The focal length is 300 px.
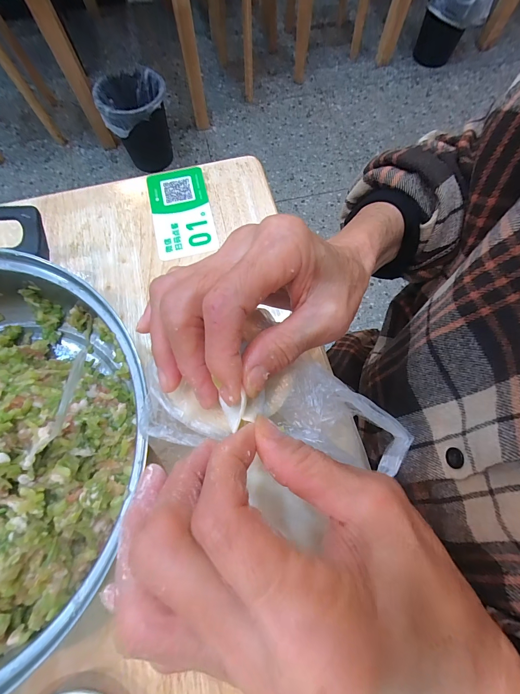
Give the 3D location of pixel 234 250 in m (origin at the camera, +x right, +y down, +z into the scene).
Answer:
(-0.013, -0.048, 0.150)

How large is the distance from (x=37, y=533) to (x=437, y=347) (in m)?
0.296

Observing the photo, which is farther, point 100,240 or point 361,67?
point 361,67

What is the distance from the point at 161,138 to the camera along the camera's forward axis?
51.43 inches

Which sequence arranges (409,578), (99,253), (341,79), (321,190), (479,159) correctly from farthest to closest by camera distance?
(341,79), (321,190), (99,253), (479,159), (409,578)

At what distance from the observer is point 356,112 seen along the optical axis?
1.413 m

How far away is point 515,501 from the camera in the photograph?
179 mm

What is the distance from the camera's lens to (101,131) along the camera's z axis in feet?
4.180

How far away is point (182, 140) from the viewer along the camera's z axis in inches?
53.65

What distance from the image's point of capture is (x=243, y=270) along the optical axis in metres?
0.130

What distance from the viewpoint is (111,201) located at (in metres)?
0.319

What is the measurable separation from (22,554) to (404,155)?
0.404 meters

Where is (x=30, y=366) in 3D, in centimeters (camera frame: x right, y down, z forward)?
(-18.6, 1.5, 24.5)

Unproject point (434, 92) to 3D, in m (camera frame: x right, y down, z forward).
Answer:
(0.837, -1.220, 1.451)

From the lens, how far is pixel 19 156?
1.324m

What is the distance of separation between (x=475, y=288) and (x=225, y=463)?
0.701 feet

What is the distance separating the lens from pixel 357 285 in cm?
17.4

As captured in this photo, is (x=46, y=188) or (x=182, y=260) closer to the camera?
(x=182, y=260)

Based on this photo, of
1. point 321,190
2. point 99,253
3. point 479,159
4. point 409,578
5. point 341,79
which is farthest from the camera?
point 341,79

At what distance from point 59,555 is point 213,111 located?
5.756ft

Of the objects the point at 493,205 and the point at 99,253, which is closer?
the point at 493,205

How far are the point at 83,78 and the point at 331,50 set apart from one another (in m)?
1.276

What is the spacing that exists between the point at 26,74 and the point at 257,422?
193.2 cm
